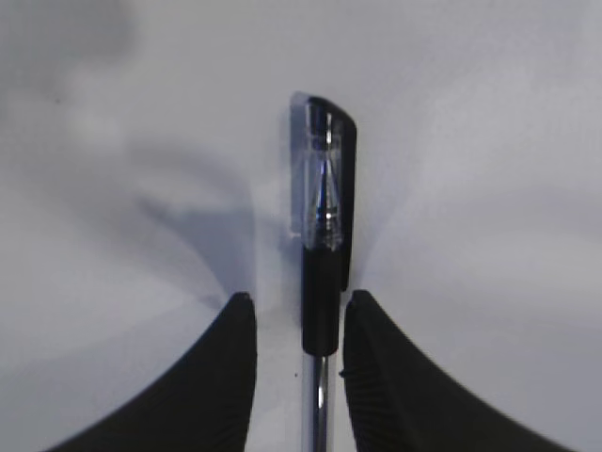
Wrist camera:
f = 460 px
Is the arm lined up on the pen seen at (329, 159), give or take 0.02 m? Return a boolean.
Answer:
False
